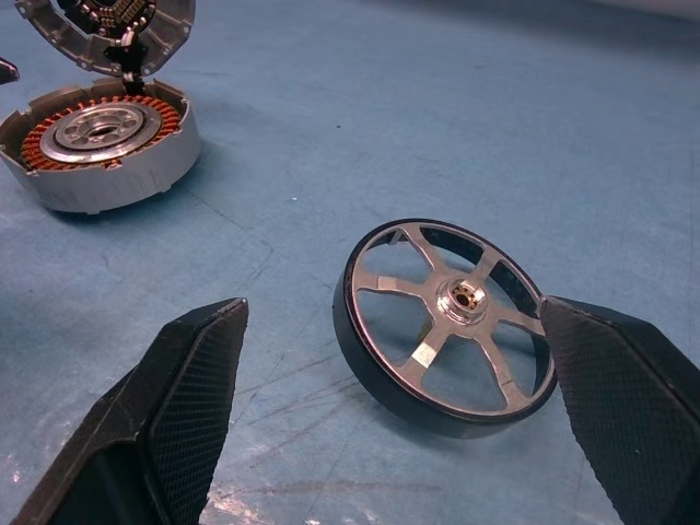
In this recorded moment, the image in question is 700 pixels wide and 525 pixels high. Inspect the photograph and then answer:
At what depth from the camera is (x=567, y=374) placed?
0.292 ft

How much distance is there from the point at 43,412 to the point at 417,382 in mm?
136

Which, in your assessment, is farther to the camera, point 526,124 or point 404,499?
point 526,124

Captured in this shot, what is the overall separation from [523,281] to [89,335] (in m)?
0.182

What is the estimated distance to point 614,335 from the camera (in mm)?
74

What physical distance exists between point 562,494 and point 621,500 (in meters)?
0.084

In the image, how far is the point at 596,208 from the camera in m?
0.240

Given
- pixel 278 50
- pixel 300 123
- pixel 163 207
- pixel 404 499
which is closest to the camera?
pixel 404 499

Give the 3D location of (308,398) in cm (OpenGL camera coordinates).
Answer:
(-1.4, -5.1, -16.2)

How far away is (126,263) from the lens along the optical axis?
0.204m

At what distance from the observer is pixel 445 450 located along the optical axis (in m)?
0.151

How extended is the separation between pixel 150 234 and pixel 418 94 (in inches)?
8.46

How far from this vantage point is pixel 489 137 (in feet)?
0.933

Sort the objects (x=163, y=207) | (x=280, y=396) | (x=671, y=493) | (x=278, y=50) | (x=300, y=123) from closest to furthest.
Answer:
(x=671, y=493), (x=280, y=396), (x=163, y=207), (x=300, y=123), (x=278, y=50)

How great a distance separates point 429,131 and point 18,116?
240mm

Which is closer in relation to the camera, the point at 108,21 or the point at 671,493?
the point at 671,493

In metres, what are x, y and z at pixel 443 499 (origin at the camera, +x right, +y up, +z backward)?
(0.032, -0.078, -0.141)

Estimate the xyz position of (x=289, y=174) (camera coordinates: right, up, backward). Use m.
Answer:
(-0.033, 0.052, -0.252)

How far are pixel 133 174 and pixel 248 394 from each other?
0.398 ft

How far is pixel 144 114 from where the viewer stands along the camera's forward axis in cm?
23.7

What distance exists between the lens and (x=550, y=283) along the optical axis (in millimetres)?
203

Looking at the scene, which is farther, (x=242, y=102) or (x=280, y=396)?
(x=242, y=102)

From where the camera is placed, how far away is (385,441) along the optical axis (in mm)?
153
